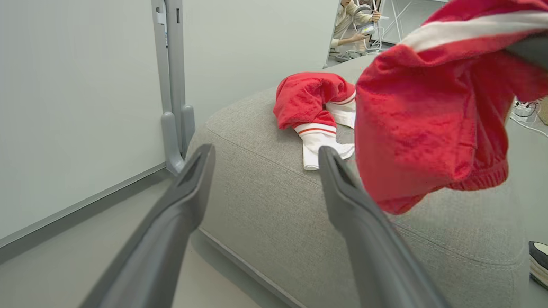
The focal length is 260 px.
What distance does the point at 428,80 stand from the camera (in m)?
0.171

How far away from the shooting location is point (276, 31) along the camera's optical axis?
0.939 m

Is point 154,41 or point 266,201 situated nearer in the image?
point 266,201

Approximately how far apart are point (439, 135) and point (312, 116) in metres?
0.239

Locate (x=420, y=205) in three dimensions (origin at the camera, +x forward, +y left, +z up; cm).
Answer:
(33.3, -18.1, -6.3)

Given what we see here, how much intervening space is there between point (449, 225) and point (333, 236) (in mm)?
136

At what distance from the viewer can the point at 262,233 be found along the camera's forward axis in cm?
41.6

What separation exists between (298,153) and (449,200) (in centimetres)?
20.4

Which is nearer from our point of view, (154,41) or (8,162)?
(8,162)

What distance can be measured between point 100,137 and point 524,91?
0.686 metres

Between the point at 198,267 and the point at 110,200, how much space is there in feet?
1.092

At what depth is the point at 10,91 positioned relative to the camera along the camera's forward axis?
1.301 ft

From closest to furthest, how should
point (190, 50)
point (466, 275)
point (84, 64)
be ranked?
point (466, 275)
point (84, 64)
point (190, 50)

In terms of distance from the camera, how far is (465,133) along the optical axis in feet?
0.545

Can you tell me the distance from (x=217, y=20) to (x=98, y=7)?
12.70 inches

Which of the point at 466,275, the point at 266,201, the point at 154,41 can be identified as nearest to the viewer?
the point at 466,275

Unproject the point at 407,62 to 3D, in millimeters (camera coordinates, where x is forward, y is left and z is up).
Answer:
(163, -84, 58)

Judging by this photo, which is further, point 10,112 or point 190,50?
point 190,50

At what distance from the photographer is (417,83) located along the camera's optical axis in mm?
175

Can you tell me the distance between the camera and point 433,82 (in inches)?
6.71

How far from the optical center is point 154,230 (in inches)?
2.61

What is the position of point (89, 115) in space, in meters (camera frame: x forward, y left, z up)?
(0.524, 0.398, 0.084)

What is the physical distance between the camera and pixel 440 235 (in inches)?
12.30
